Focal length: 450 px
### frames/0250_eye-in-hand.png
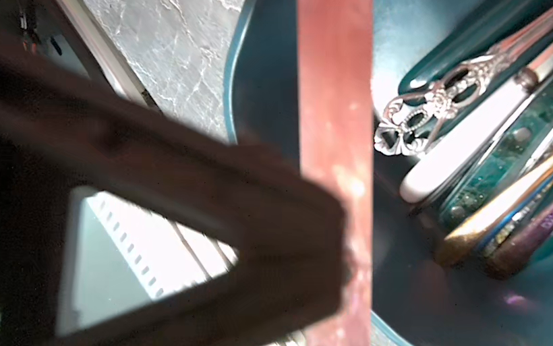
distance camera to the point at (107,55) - 35.5 centimetres
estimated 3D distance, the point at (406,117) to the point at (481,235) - 6.0 centimetres
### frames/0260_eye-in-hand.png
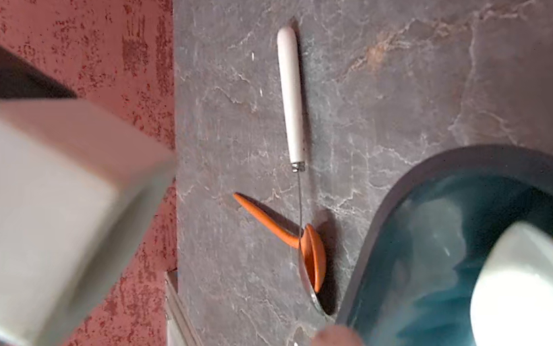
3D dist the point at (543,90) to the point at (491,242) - 5.2 centimetres
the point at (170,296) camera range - 72.2 centimetres
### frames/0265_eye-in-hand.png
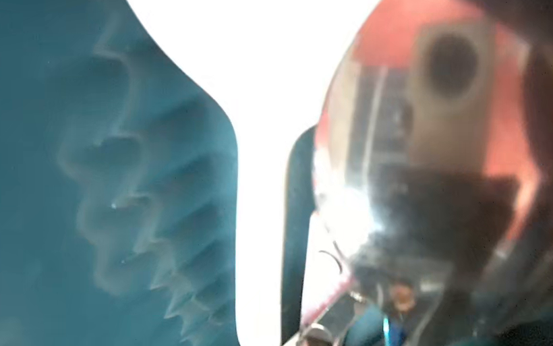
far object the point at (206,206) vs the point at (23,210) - the point at (206,206)
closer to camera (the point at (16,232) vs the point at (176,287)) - the point at (16,232)
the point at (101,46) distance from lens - 7.7 centimetres
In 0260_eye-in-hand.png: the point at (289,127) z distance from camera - 29.7 centimetres
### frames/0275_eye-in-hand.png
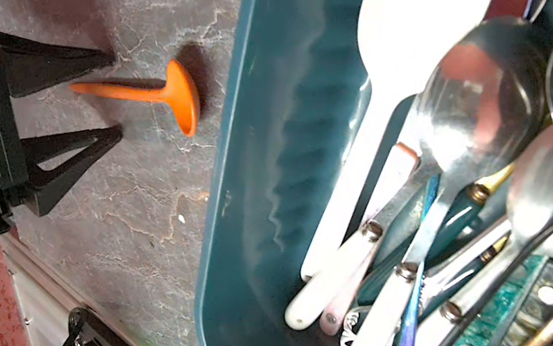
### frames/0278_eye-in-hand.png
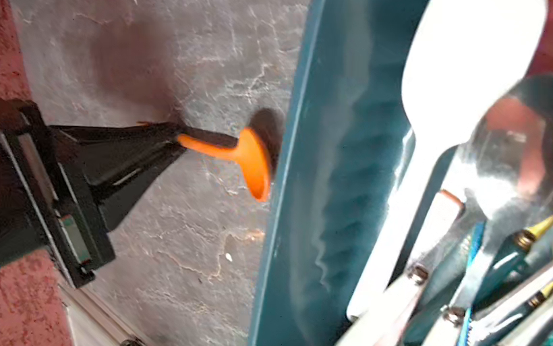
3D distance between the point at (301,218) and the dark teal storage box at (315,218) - 0.9 centimetres
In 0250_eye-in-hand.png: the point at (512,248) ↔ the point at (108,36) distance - 29.9 centimetres
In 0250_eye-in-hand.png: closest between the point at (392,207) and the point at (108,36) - the point at (392,207)
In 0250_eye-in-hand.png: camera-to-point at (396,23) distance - 20.5 centimetres
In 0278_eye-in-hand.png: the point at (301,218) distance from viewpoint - 18.5 centimetres
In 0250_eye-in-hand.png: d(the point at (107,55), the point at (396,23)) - 23.1 centimetres
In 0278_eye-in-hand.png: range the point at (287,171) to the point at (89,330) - 57.8 centimetres
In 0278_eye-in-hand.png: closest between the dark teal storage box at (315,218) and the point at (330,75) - the point at (330,75)
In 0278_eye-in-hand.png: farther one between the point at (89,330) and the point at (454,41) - the point at (89,330)
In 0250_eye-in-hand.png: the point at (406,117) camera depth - 19.5 centimetres
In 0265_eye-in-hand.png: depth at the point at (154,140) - 9.3 centimetres
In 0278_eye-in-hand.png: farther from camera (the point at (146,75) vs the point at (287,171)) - the point at (146,75)
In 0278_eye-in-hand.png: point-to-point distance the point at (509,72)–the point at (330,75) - 5.8 centimetres
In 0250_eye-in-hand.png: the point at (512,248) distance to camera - 18.7 centimetres
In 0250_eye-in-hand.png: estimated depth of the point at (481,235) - 19.3 centimetres
